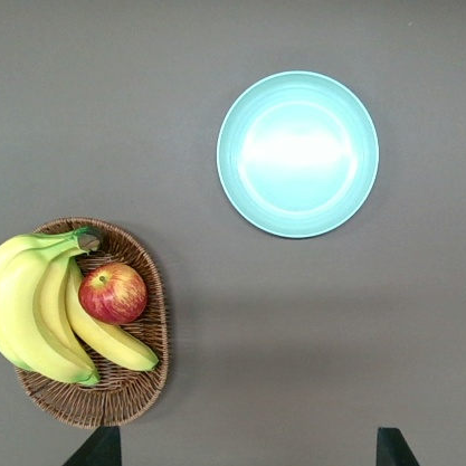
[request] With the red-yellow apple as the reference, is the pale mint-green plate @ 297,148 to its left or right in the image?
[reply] right
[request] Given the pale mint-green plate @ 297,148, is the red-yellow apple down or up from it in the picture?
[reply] down
